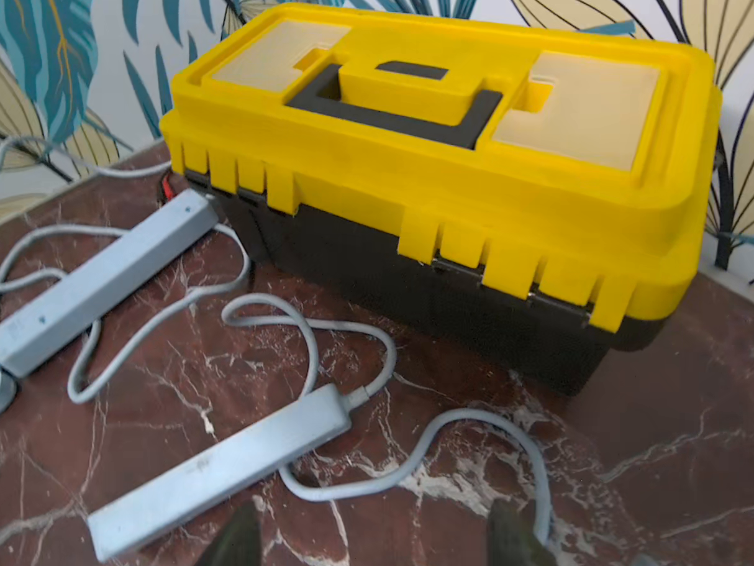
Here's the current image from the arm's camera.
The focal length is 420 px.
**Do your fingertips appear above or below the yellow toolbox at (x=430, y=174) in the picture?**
Below.

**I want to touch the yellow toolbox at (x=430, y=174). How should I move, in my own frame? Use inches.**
1.2 in to the right, then 1.4 in up, then 6.3 in forward.

